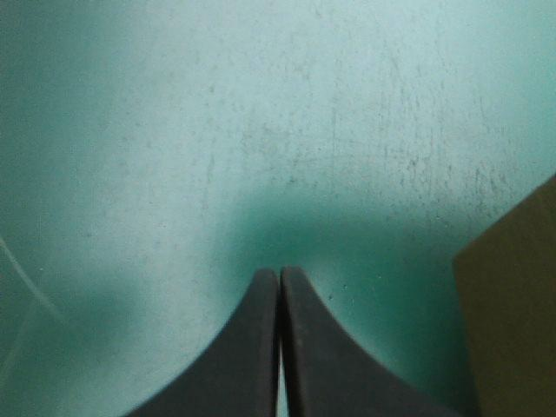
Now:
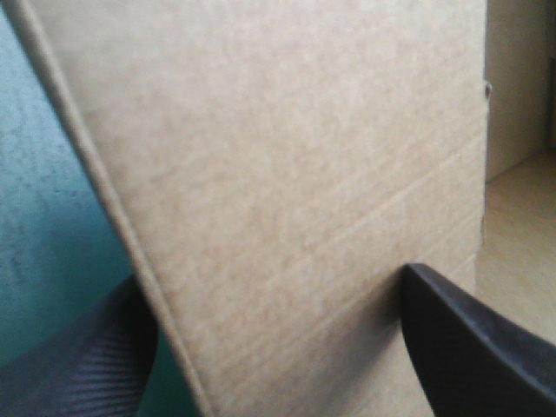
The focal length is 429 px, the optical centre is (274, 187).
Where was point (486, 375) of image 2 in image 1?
on the gripper
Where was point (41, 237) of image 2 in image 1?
[421, 249]
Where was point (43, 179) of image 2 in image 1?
[429, 204]
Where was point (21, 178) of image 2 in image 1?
[418, 197]
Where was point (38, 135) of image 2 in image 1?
[432, 169]
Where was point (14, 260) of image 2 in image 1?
[405, 259]
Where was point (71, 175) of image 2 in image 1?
[445, 208]
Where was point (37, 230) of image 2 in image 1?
[420, 242]
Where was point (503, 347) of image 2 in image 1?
on the gripper
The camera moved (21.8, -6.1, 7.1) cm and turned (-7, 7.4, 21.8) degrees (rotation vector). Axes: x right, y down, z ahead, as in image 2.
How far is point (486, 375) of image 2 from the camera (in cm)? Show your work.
Same point in image 1: it moves with the camera, so can't triangulate
Estimated depth ≈ 7.6 cm
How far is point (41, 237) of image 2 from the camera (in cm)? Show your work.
Same point in image 1: (421, 249)
Lens distortion: small
Corrected for the turn = (421, 249) rotated by (7, -7.4, -21.8) degrees = (364, 150)
Parallax in x = 364 - 41 = 323 px
Pixels from centre = 364 - 274 = 90 px
Depth = (focal length · move right - pixels from centre · move ahead) / parallax = (429 · 21.8 - 90 · 7.1) / 323 = (9352.2 - 639) / 323 = 8713.2 / 323 = 27.0 cm
